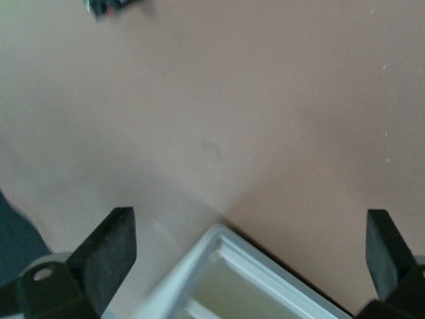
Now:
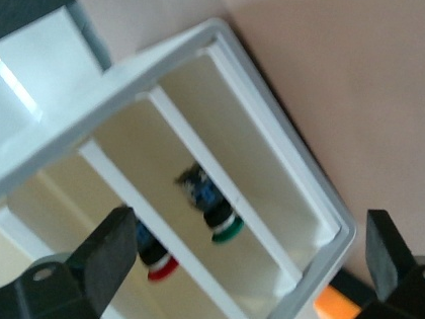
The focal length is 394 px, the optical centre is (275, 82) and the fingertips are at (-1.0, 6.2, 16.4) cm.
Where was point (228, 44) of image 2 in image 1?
[232, 241]
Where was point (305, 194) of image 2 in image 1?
out of view
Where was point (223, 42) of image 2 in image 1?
[228, 241]
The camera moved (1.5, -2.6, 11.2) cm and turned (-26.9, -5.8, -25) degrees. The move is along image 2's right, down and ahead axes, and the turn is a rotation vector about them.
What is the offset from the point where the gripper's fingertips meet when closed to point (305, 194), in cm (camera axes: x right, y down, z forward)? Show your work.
In image 1: out of view, so can't triangulate
Depth ~ 41.2 cm
Right of the camera = (x - centre x) * depth / focal length = (305 - 275) * 41.2 / 394 = 3.1 cm
Down from the camera = (y - centre y) * depth / focal length = (194 - 82) * 41.2 / 394 = 11.7 cm
From the fingertips = (right, down, depth) - fingertips = (3.1, 11.7, 41.2) - (-1.0, 6.2, 16.4) = (4.1, 5.5, 24.8) cm
If I closed now, would that point be between the fingertips? no
